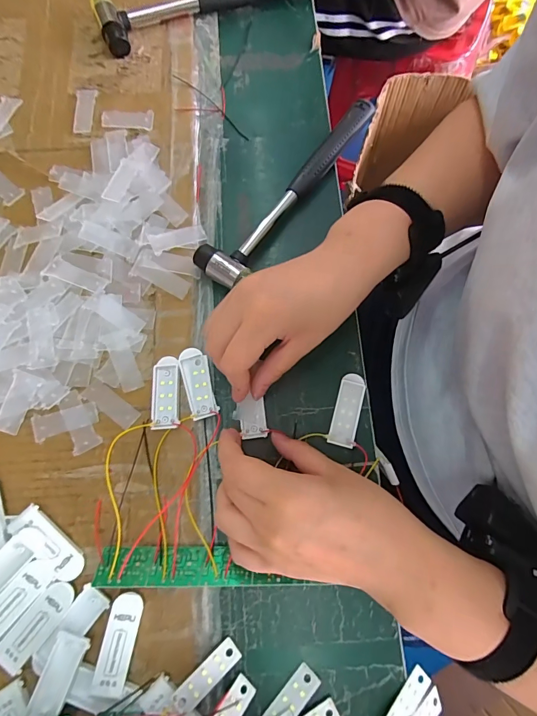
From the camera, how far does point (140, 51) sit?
0.396 meters

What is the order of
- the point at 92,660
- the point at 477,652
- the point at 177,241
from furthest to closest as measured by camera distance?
the point at 177,241, the point at 92,660, the point at 477,652

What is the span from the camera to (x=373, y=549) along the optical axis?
8.44 inches

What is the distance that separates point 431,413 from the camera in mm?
331

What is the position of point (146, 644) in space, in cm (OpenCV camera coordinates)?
(-8.1, 19.3, 26.2)

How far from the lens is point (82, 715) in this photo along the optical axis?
9.72 inches

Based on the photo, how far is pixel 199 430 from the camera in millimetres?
300

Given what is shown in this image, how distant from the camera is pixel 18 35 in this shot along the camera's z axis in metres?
0.405

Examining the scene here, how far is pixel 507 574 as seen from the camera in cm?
22.9

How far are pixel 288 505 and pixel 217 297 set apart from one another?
0.612ft

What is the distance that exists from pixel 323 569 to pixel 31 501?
0.215 m

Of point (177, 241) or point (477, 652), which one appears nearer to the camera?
point (477, 652)

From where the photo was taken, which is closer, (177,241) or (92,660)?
(92,660)

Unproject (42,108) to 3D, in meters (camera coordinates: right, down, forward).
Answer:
(-0.218, -0.243, 0.377)

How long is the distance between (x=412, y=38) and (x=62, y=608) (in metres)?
0.950

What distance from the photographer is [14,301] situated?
1.026 feet

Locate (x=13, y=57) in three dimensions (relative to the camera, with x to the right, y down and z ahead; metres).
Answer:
(-0.260, -0.309, 0.398)

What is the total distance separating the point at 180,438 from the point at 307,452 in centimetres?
10.1

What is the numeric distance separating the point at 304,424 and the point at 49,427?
7.71 inches

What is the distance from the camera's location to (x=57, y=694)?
9.86 inches

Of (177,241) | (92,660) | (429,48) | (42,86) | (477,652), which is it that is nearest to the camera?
(477,652)

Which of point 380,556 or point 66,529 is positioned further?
point 66,529

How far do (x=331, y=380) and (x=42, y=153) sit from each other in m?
0.342
